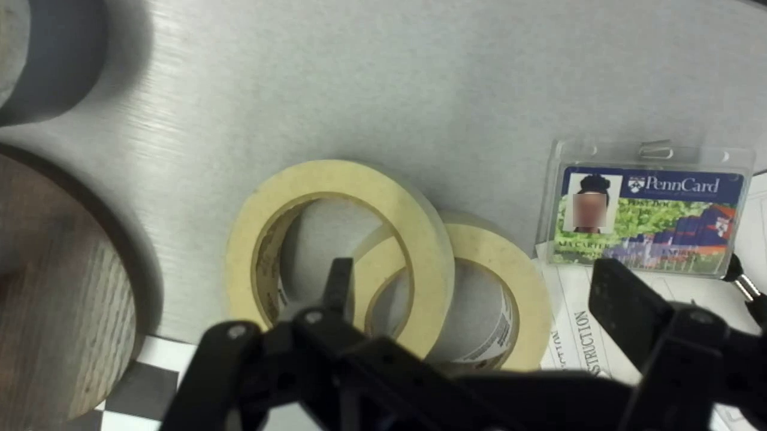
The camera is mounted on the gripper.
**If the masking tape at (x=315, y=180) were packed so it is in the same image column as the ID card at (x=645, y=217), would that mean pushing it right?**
yes

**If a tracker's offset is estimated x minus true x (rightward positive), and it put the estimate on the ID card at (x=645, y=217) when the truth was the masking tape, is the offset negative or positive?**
positive

